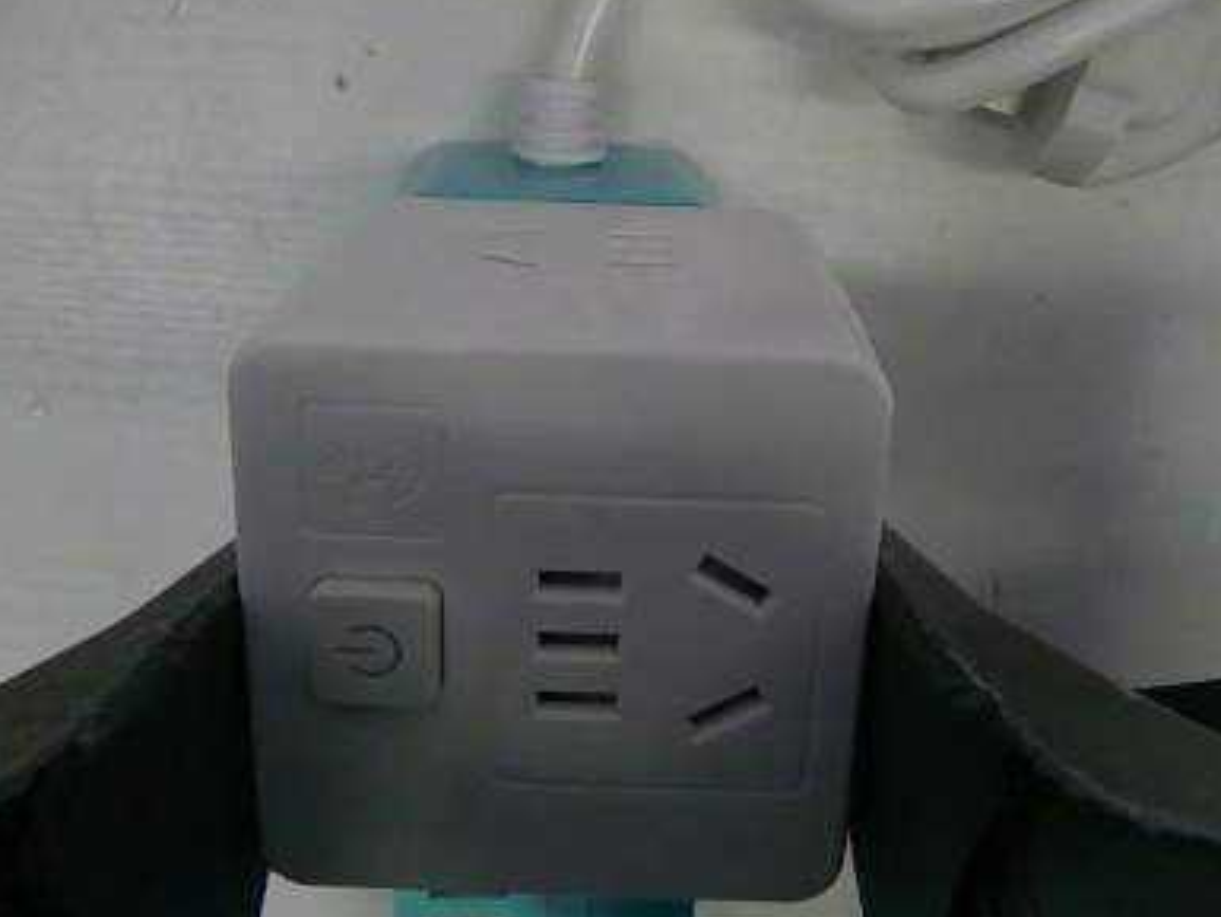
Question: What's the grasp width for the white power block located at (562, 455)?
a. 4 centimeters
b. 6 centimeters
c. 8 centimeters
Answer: b. 6 centimeters

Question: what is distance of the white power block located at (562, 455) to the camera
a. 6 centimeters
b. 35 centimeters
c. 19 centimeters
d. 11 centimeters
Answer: d. 11 centimeters

